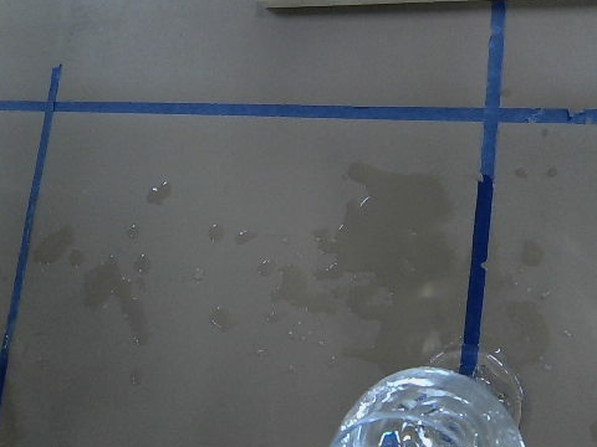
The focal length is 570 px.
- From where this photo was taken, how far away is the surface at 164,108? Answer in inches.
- About 19.5 inches from the camera.
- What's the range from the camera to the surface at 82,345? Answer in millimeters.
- The depth is 501 millimeters.
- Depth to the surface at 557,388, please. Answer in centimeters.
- The camera is 35.5 centimeters from the surface at 557,388.
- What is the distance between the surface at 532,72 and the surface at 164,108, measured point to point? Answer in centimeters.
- 29.8 centimeters
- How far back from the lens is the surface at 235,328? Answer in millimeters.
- 447 millimeters from the camera.
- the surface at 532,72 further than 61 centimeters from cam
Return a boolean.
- False
